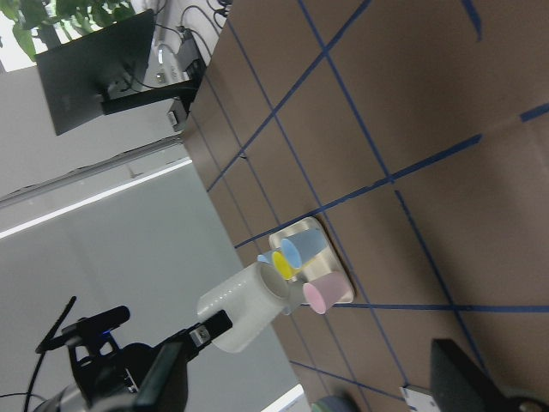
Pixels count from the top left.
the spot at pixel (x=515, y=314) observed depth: 560 mm
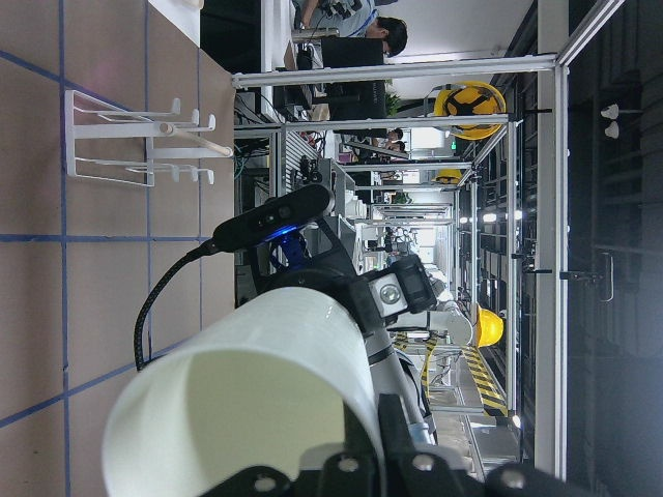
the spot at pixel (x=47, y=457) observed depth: 698 mm
